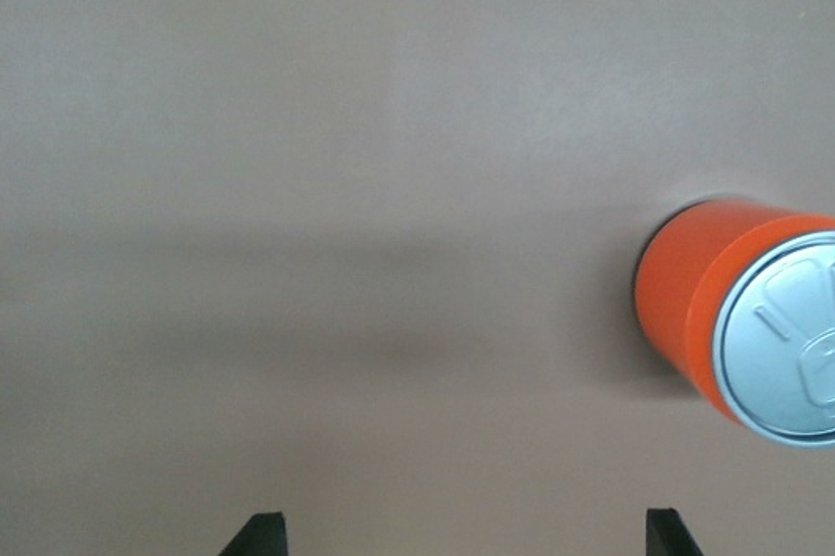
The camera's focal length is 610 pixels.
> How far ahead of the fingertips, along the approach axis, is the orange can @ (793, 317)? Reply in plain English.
Along where the gripper points, the separation between its tips and the orange can @ (793, 317) is 10.6 inches.
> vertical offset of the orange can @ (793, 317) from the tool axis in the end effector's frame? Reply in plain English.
The gripper's vertical error to the orange can @ (793, 317), expressed in its own frame, is 0.6 inches up.
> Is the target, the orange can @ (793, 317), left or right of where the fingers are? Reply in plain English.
With the gripper as reference, the orange can @ (793, 317) sits to the right.
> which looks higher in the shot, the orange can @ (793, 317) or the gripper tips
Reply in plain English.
In the shot, the orange can @ (793, 317) appears higher than the gripper tips.
